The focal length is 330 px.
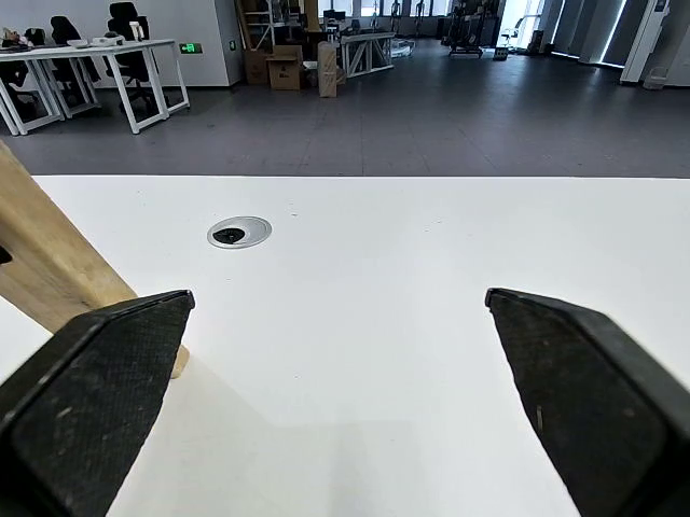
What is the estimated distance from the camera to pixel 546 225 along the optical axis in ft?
1.030

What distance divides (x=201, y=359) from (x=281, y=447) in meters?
0.076

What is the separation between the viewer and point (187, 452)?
156 mm

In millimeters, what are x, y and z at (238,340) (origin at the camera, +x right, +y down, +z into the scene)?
(-66, 40, 207)

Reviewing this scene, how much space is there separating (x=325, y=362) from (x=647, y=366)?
157mm

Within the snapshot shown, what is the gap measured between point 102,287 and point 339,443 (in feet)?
0.414

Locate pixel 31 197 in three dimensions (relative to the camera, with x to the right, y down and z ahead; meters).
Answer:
(-0.106, -0.028, 0.111)

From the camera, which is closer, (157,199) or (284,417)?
(284,417)

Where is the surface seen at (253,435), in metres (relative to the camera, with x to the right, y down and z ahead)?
(-0.044, 0.078, 0.162)

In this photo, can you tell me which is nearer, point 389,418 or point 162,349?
point 162,349

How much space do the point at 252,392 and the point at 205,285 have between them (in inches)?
4.19

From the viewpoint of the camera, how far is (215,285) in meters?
0.250

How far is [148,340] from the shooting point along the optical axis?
0.259 ft

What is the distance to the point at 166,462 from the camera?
0.153 metres

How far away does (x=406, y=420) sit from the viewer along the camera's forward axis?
0.166 metres

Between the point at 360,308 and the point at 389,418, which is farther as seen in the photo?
the point at 360,308

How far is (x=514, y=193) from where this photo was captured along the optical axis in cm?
36.7

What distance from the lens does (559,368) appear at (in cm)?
6.8

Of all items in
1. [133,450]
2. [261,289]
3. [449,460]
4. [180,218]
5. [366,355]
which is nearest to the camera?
[133,450]

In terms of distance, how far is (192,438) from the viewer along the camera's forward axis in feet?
0.529

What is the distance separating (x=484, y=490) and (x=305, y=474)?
78mm

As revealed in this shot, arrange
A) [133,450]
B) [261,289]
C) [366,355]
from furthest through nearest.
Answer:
[261,289] > [366,355] > [133,450]

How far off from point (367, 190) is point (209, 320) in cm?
23.8
